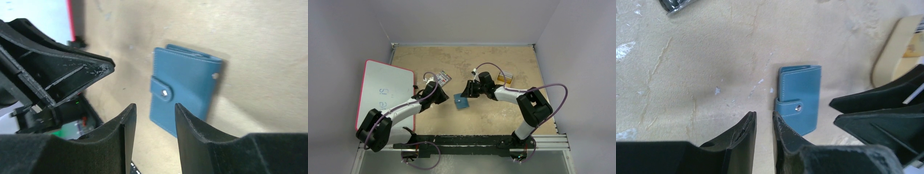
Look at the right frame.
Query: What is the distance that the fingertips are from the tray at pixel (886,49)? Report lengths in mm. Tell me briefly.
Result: Straight-line range from the fingertips to the tray at pixel (886,49): 343 millimeters.
